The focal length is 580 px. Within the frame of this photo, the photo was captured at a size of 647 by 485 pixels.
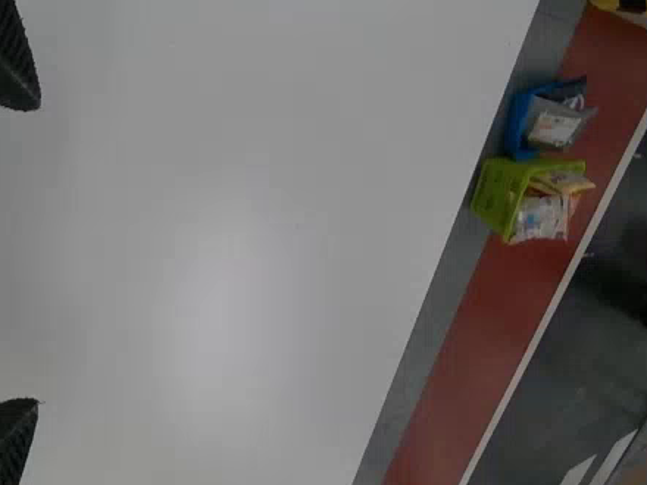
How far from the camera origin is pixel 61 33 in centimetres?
24.3

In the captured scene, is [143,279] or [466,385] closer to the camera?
[143,279]

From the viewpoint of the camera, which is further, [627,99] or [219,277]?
[627,99]

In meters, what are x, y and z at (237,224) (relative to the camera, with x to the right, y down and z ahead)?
(-0.054, -0.011, 0.357)

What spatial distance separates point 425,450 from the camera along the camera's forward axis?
2929 mm

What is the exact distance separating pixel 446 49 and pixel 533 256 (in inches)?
94.82

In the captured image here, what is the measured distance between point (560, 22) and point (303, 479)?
1847 millimetres

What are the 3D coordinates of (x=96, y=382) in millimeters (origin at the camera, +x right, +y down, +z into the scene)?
(-140, 86, 342)

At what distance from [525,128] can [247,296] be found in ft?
5.849

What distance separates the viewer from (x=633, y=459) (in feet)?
20.371

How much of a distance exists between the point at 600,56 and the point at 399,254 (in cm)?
208.2

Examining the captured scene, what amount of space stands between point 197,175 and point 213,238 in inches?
1.79

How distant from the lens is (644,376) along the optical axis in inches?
199.76

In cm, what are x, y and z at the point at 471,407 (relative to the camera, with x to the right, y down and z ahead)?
(75.1, 85.0, 302.4)

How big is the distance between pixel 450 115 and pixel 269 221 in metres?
0.165

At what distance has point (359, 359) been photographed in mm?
514

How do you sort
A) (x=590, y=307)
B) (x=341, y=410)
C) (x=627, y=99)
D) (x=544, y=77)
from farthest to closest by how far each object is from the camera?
(x=590, y=307)
(x=627, y=99)
(x=544, y=77)
(x=341, y=410)

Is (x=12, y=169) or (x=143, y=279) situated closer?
(x=12, y=169)

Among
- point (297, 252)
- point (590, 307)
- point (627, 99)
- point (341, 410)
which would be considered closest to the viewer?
point (297, 252)

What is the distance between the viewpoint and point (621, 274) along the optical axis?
3.500 metres

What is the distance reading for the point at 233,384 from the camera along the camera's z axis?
1.389 feet

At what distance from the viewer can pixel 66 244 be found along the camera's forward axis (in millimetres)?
289

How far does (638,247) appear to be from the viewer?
3478 mm
